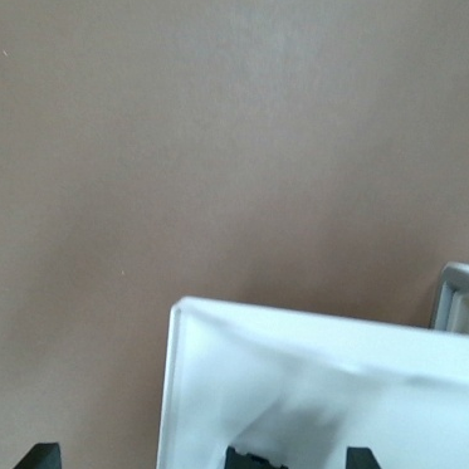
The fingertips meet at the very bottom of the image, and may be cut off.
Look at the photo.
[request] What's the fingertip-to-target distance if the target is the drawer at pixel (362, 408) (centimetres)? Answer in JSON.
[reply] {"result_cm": 6.6}
